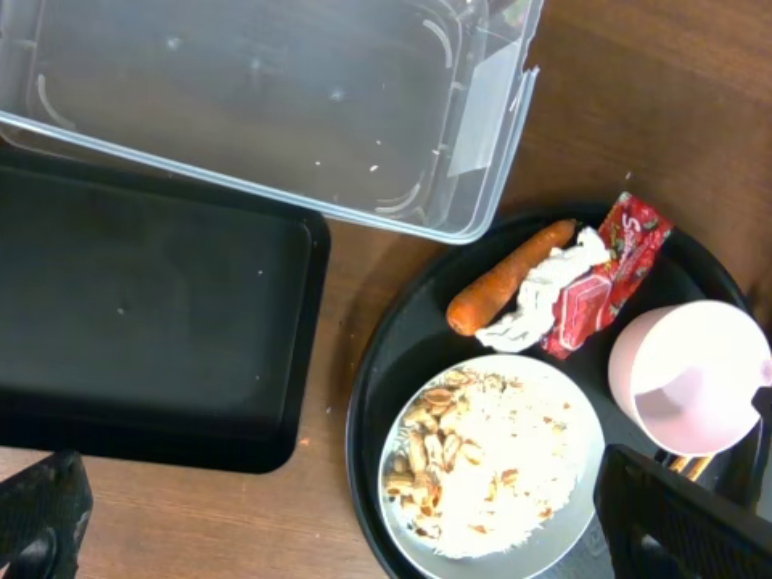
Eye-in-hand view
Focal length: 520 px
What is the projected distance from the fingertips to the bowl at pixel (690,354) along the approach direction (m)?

0.29 metres

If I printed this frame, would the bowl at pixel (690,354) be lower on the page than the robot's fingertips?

no

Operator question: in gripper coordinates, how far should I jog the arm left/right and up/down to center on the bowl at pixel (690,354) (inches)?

11 inches right, 6 inches down

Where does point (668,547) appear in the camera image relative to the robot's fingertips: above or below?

below

